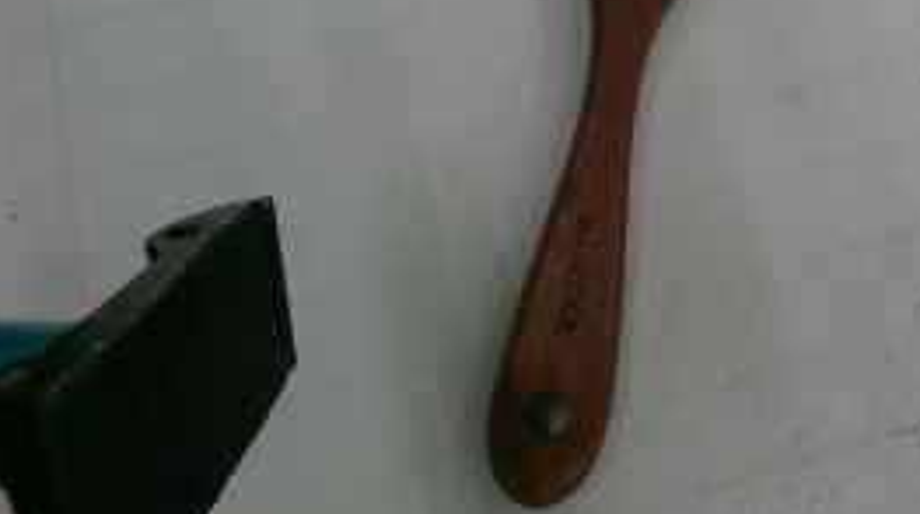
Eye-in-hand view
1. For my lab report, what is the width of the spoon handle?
1.9 cm
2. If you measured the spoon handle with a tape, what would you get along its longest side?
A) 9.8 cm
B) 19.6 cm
A
